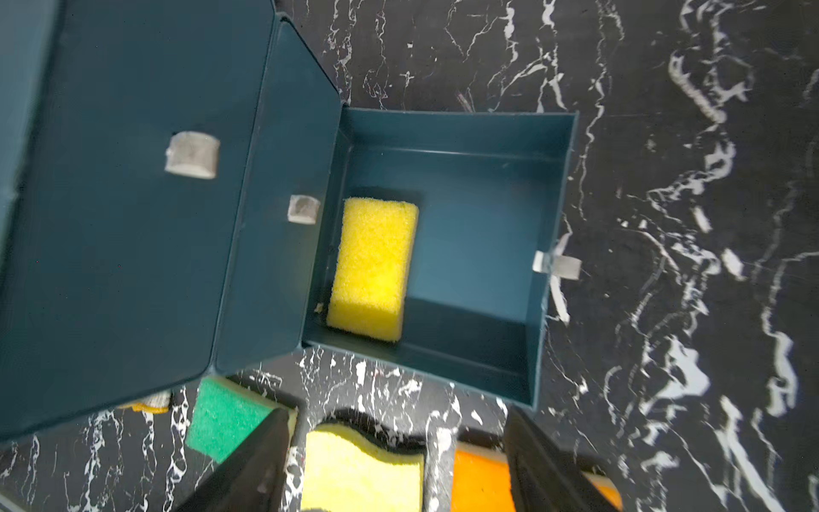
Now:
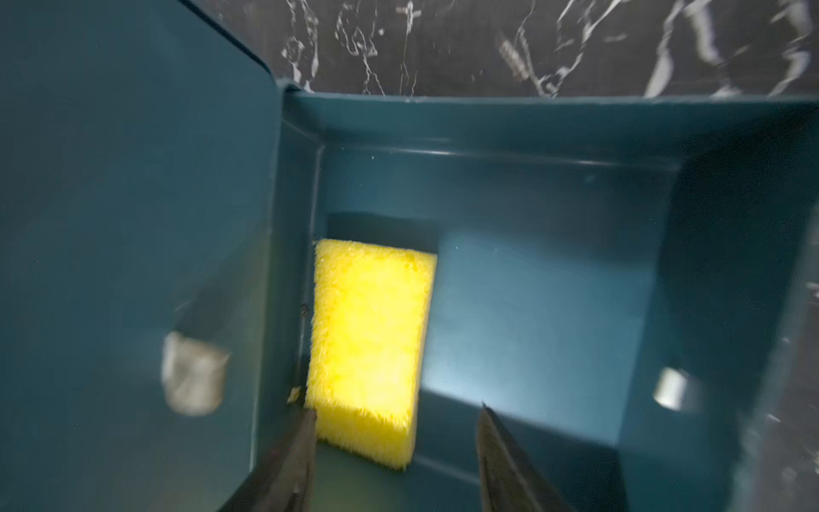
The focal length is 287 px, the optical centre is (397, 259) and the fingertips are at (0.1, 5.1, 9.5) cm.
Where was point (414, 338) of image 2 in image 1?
[403, 254]
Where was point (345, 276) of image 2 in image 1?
[361, 218]
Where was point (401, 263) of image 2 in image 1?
[397, 208]
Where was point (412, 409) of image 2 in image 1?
[400, 301]
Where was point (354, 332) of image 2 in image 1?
[365, 253]
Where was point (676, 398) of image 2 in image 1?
[540, 266]
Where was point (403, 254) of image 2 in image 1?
[398, 204]
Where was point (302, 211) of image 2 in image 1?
[336, 184]
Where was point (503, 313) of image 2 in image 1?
[458, 245]
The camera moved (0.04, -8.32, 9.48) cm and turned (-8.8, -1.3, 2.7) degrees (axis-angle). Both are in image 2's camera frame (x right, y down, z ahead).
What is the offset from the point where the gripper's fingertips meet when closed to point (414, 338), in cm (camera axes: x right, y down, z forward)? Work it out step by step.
Match in image 1: (403, 254)
Lens distortion: small
With the camera's turn undone = (403, 254) rotated by (8.8, 1.3, -2.7) degrees = (408, 209)
Parallax in y = 209 − 338 = -129 px
Pixels from centre = 209 − 259 = -50 px
Depth = (focal length × move down − pixels from centre × move ahead) / parallax = (287 × (-8.32) − (-50) × 9.48) / (-129) = (-2387.84 − (-474)) / (-129) = -1913.84 / (-129) = 14.8 cm
Right of the camera ≈ 0.9 cm
Down from the camera ≈ 3.8 cm
Offset = (right, down, depth) − fingertips = (0.9, 3.8, 14.8) − (0.1, 5.1, 9.5) = (0.8, -1.3, 5.3) cm
Between the fingers? no
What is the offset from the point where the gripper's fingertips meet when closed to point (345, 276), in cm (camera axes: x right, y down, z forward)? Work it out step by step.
Match in image 1: (361, 218)
Lens distortion: small
With the camera's turn undone = (361, 218) rotated by (8.8, 1.3, -2.7) degrees = (363, 174)
Parallax in y = 174 − 276 = -102 px
Pixels from centre = 174 − 259 = -85 px
Depth = (focal length × move down − pixels from centre × move ahead) / parallax = (287 × (-8.32) − (-85) × 9.48) / (-102) = (-2387.84 − (-805.8)) / (-102) = -1582.04 / (-102) = 15.5 cm
Right of the camera = (x − centre x) × depth / focal length = (345 − 397) × 15.5 / 287 = -2.8 cm
Down from the camera = (y − centre y) × depth / focal length = (276 − 259) × 15.5 / 287 = 0.9 cm
Offset = (right, down, depth) − fingertips = (-2.8, 0.9, 15.5) − (0.1, 5.1, 9.5) = (-2.9, -4.2, 6.0) cm
Between the fingers? no
